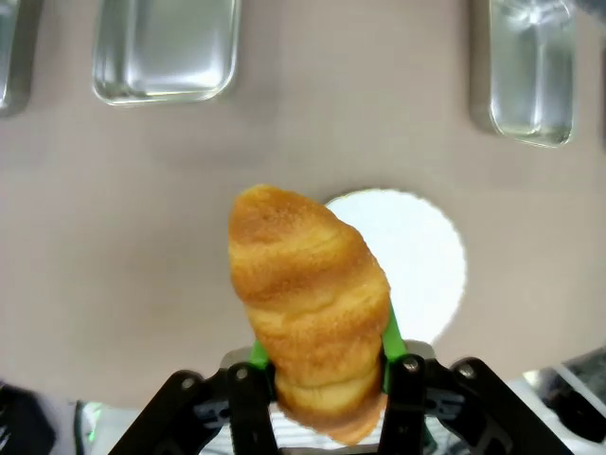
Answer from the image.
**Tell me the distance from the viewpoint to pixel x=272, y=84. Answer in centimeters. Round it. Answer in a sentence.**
Pixel x=272, y=84 lies at roughly 31 centimeters from the camera.

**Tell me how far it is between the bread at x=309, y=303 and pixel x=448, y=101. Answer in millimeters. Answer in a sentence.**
The distance of the bread at x=309, y=303 from pixel x=448, y=101 is about 316 millimeters.

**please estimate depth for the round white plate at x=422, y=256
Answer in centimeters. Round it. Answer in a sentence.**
From the viewpoint of this photo, the round white plate at x=422, y=256 is 37 centimeters away.

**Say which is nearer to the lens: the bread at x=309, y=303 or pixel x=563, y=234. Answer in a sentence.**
The nearer to the camera, of the bread at x=309, y=303 and pixel x=563, y=234, is the bread at x=309, y=303.

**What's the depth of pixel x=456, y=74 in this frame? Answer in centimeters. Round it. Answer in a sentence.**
From the lens, pixel x=456, y=74 is about 32 centimeters away.

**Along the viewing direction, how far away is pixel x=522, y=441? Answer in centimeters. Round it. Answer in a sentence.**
The camera sees pixel x=522, y=441 at a depth of 7 centimeters.

